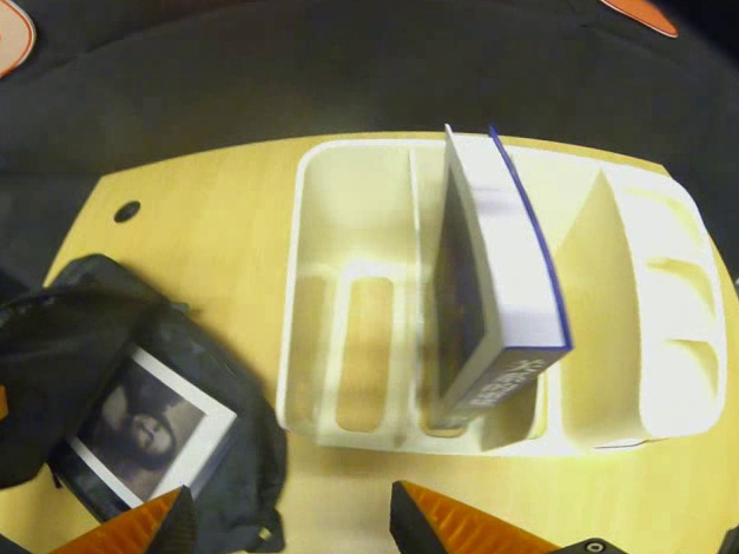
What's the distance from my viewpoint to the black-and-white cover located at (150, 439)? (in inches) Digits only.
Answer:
11.8
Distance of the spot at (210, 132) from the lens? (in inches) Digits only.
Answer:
22.2
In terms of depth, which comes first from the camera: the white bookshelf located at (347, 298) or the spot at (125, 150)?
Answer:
white bookshelf located at (347, 298)
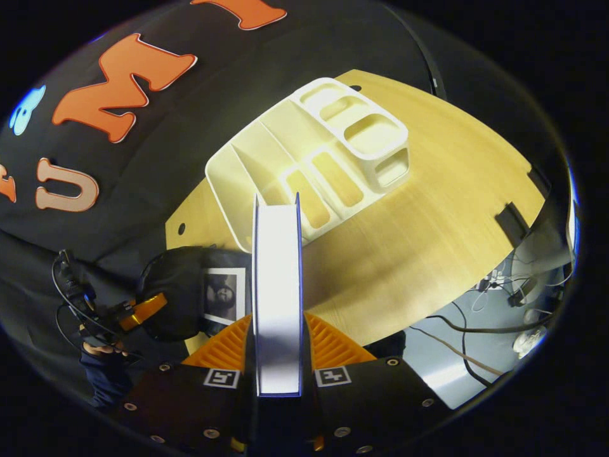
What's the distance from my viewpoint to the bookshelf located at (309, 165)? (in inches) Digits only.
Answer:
19.1
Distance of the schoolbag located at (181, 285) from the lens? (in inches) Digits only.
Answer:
15.4
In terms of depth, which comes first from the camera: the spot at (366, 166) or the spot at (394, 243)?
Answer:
spot at (366, 166)
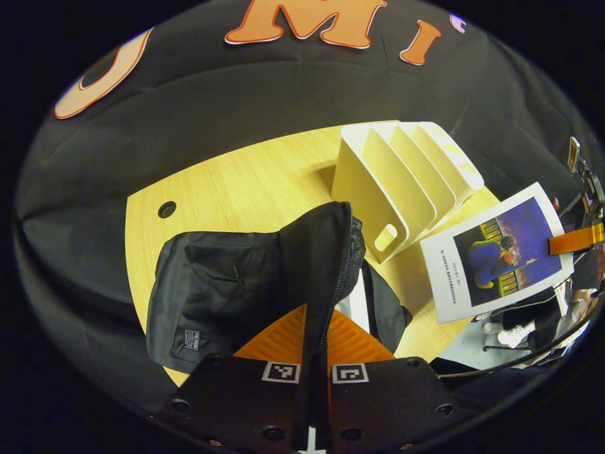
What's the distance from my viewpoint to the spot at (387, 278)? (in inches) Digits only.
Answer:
14.7
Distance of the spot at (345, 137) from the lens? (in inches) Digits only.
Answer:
13.3
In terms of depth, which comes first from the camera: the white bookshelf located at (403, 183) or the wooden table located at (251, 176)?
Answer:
white bookshelf
